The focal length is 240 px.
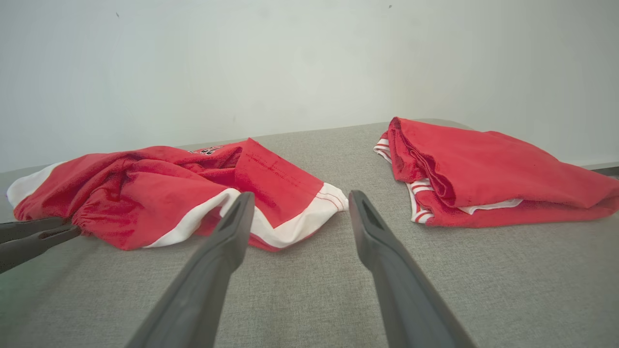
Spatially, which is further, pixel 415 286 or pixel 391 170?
pixel 391 170

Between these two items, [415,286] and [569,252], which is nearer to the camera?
[415,286]

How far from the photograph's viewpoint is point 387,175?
29.0 cm

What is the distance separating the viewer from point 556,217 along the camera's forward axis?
21.6 centimetres

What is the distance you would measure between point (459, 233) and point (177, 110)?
0.639 meters

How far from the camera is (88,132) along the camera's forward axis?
58.5cm

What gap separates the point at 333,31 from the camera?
0.520 meters

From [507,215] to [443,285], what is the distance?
0.103 meters

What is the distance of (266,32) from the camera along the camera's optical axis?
0.514 meters

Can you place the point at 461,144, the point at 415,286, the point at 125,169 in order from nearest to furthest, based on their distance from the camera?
the point at 415,286 → the point at 125,169 → the point at 461,144

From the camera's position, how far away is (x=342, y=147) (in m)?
0.369

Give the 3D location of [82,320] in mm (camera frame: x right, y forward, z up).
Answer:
(-173, 172, -98)

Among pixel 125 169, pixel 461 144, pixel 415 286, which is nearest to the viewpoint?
pixel 415 286

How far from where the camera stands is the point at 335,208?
0.209 metres

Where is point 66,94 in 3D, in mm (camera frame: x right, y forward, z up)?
(-576, 537, 229)

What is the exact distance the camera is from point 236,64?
1.781 feet

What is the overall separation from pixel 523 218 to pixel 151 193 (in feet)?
1.127

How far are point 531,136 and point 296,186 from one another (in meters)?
0.835

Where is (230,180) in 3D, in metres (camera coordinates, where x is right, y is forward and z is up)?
(-0.086, 0.258, 0.013)

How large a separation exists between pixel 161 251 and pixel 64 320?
8.2cm

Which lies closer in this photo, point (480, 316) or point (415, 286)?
point (415, 286)

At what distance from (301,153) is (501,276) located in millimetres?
273

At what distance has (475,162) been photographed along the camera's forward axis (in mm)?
251
